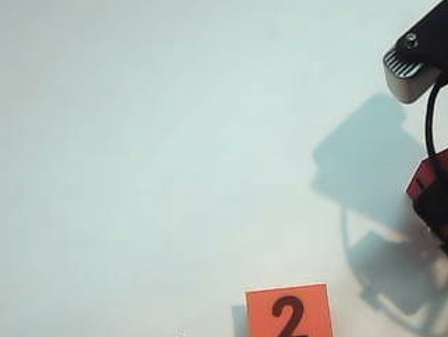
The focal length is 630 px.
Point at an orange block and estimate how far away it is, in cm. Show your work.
Location: (290, 320)
Endpoints: (251, 336), (329, 327)
Size in pixels = sqrt((329 - 251)^2 + (336 - 327)^2) = 79 px
Physical size ≈ 4.9 cm
Depth = focal length * physical size / size in pixels = 630 * 4.9 / 79 = 39.1 cm
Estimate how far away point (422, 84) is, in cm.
35.0
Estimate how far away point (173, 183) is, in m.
0.469
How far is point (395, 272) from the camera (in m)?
0.456
